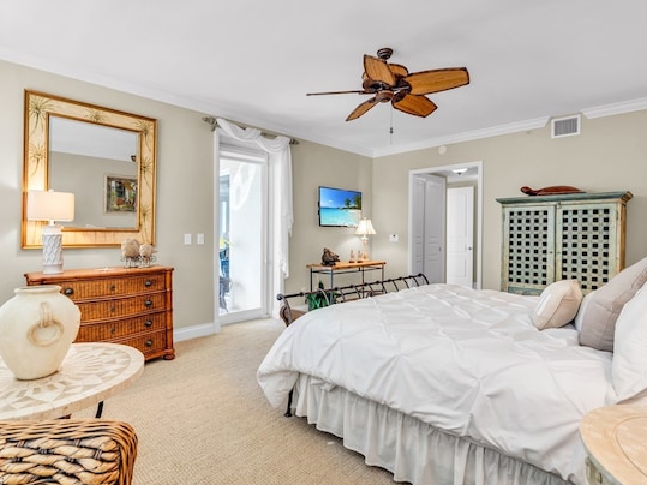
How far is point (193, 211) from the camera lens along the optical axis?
4027mm

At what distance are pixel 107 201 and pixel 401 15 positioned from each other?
9.69ft

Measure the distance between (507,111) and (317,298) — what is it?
3179 millimetres

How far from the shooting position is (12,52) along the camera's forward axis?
2804 mm

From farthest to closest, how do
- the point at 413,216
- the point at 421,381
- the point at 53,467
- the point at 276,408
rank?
the point at 413,216 > the point at 276,408 > the point at 421,381 > the point at 53,467

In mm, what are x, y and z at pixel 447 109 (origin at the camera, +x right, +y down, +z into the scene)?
(1446, -1564, 4366)

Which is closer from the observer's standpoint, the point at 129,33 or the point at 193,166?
the point at 129,33

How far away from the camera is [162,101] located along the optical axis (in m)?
3.74

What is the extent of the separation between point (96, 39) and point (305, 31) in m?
1.61

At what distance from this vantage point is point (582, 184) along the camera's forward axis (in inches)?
177

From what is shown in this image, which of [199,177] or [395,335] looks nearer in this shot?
[395,335]

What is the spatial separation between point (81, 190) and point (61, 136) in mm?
488

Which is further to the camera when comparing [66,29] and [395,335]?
[66,29]

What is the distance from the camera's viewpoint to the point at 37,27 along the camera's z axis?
2.53m

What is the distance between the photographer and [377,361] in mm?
1757

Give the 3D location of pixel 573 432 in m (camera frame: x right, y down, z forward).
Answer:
(0.83, 0.64, 1.27)

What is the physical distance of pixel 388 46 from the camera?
114 inches

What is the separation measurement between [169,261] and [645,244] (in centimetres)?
509

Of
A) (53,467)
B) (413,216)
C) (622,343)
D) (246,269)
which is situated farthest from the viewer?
(413,216)

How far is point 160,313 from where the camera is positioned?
3.29 m

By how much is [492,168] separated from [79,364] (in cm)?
526

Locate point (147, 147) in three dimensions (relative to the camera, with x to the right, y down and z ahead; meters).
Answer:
(-1.80, -0.97, 3.62)

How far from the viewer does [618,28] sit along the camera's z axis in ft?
8.94
